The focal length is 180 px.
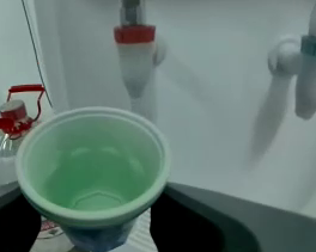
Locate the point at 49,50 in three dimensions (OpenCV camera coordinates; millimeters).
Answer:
(-92, -66, 128)

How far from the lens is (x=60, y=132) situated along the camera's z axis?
0.269 feet

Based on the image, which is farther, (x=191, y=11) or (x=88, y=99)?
(x=88, y=99)

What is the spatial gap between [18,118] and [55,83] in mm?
261

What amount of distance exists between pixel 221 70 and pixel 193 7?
0.170 ft

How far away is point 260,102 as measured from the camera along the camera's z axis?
15.1cm

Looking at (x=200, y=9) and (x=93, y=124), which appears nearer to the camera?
(x=93, y=124)

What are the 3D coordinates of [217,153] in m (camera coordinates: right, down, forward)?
(0.058, 0.027, 0.185)

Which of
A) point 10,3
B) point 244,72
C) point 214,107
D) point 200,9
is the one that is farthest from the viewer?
point 10,3

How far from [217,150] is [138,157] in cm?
11.3

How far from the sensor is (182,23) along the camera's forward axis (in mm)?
127

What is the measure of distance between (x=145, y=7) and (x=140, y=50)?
55 millimetres

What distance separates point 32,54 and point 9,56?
5.50 inches

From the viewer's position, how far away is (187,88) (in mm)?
156

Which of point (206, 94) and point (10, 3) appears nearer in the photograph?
point (206, 94)

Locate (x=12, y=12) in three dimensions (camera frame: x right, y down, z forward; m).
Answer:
(-0.442, -0.358, 0.369)

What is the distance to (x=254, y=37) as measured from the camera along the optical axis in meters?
0.125

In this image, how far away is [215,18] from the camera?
122mm

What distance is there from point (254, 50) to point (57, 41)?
0.523 ft

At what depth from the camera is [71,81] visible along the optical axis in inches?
5.82

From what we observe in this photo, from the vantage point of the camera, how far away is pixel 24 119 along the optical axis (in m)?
0.327

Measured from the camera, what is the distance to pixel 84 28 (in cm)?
12.4

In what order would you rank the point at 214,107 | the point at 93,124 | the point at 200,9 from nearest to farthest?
the point at 93,124 → the point at 200,9 → the point at 214,107
